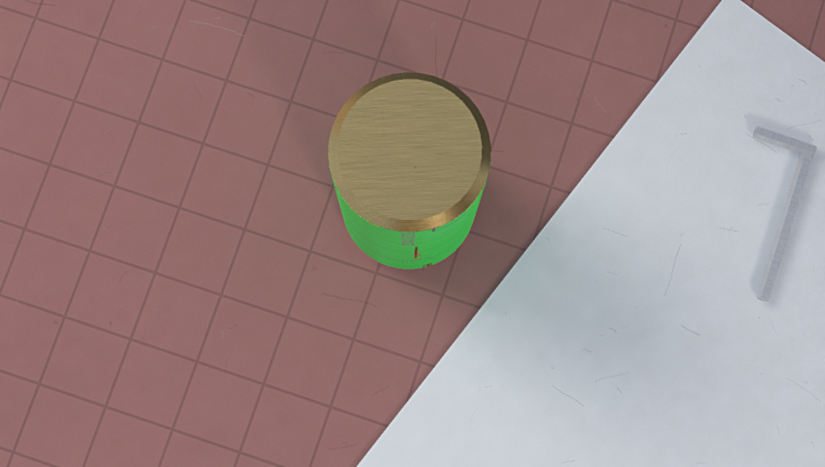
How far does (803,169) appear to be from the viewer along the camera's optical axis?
0.62m

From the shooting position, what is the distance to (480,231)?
62.0 cm

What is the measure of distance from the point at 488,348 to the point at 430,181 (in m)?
0.14

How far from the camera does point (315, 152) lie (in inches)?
24.62

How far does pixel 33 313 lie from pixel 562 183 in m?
0.27

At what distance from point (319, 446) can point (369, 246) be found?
103 millimetres

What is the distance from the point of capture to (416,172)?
1.639ft

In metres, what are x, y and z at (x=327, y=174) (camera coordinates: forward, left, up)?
(0.624, 0.042, 0.029)

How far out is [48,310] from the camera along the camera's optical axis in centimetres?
61.2

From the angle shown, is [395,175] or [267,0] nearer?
[395,175]

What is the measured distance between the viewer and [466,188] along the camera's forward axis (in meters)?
0.50

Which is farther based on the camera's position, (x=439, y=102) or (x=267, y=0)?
(x=267, y=0)

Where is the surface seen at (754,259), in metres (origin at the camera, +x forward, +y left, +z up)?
(0.617, -0.169, -0.013)

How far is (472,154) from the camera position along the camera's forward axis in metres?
0.50

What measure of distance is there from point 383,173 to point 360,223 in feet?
0.10

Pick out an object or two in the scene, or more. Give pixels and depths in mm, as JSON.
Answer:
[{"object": "can", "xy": [409, 167], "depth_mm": 500}]

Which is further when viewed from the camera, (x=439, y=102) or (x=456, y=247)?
(x=456, y=247)

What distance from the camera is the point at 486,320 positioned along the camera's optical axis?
0.61m
